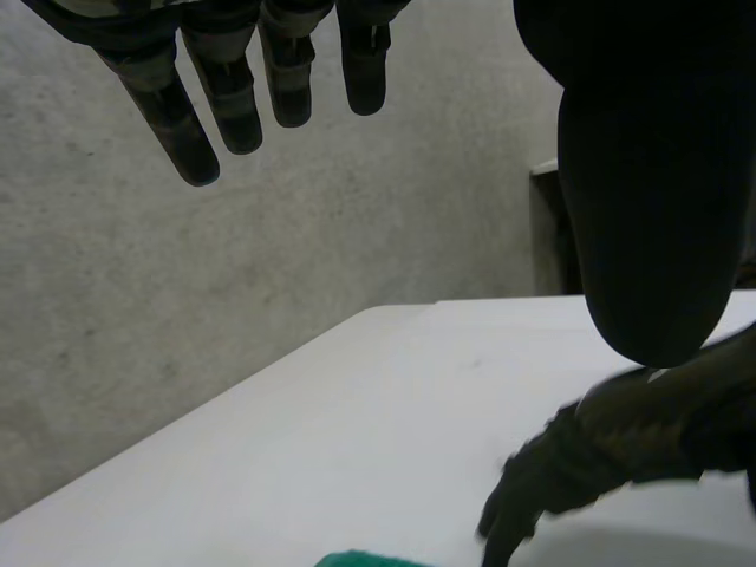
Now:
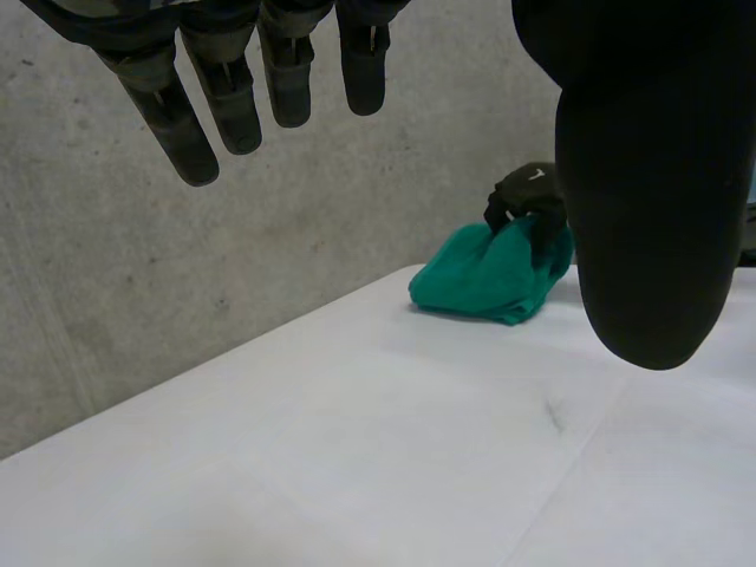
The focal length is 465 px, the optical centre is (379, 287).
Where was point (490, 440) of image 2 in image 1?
[443, 509]
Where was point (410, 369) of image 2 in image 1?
[364, 429]
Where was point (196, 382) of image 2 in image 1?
[142, 458]
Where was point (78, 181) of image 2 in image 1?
[0, 257]
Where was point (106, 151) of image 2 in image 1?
[31, 223]
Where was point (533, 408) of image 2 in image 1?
[486, 467]
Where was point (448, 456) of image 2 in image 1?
[399, 533]
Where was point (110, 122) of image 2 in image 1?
[34, 193]
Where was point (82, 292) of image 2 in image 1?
[8, 375]
